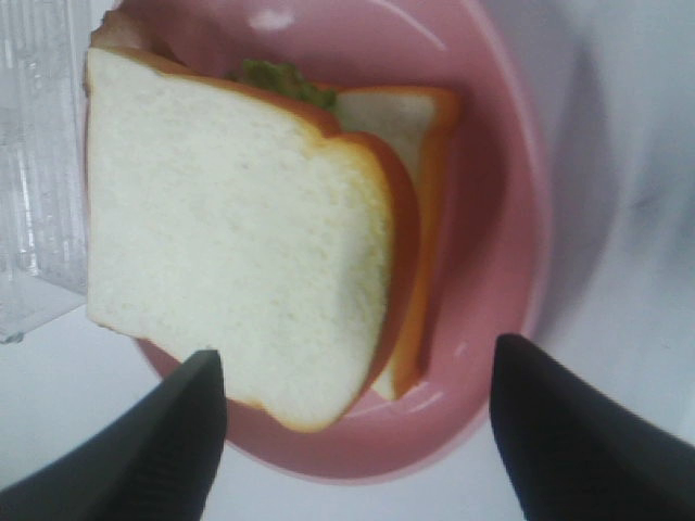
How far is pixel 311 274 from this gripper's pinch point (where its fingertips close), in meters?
0.04

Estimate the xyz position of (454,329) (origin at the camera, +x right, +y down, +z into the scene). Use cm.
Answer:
(3.8, 3.1, 19.2)

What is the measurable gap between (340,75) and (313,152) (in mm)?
58

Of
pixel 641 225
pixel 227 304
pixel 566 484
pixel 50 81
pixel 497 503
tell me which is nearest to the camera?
pixel 566 484

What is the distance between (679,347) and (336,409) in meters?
0.10

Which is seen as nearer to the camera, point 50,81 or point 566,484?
point 566,484

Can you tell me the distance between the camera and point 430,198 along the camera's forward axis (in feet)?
0.56

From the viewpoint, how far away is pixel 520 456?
0.344 ft

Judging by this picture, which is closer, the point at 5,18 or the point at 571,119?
the point at 571,119

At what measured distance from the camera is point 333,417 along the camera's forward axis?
164mm

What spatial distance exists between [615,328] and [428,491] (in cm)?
10.5

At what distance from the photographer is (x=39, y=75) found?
0.980 feet

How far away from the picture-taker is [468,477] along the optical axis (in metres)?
0.21

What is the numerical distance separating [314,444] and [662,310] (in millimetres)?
138

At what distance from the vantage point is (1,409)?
1.424ft

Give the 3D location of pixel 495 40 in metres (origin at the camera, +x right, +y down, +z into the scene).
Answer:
(0.041, -0.056, 0.152)

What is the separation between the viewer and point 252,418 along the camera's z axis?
242 mm

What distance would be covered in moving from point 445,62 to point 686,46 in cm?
6.3

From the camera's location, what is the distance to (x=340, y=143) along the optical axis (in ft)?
0.47

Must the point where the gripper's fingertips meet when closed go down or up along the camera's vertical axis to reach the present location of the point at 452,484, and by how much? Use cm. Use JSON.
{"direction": "down", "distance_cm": 6.5}

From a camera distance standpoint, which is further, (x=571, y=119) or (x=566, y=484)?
(x=571, y=119)

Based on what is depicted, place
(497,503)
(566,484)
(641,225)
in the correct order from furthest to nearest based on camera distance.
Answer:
(497,503)
(641,225)
(566,484)

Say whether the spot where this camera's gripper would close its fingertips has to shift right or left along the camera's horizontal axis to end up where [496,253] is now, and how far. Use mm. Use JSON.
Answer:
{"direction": "right", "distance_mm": 48}

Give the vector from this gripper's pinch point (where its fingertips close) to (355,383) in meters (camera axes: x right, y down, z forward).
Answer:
(0.002, 0.010, 0.037)

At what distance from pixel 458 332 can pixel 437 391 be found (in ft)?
0.08

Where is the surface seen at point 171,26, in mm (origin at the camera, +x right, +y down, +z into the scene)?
(-69, -84, 214)

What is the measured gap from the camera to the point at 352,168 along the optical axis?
0.14 metres
